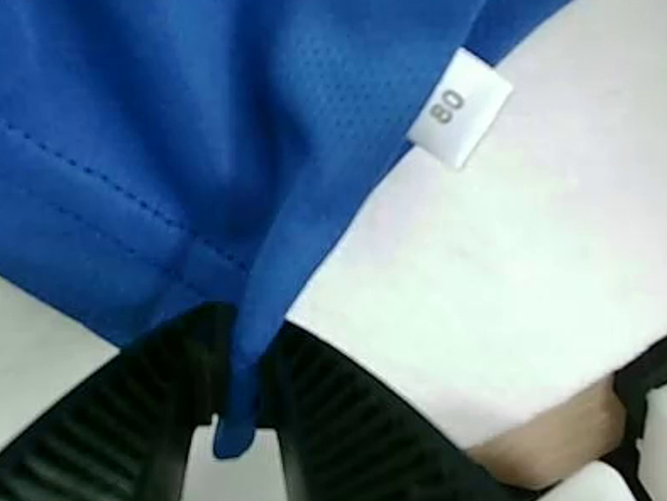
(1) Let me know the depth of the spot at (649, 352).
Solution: roughly 0.170 metres
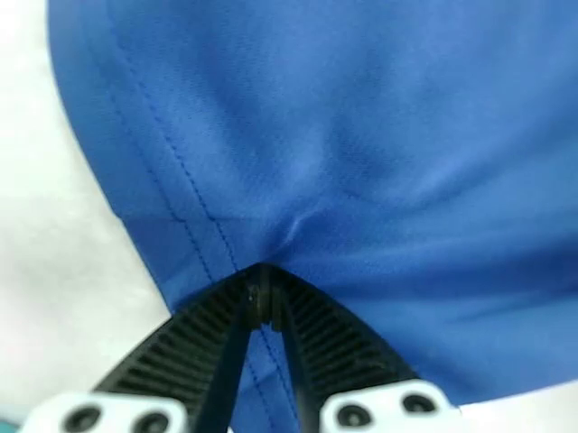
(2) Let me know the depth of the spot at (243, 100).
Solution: roughly 0.101 metres
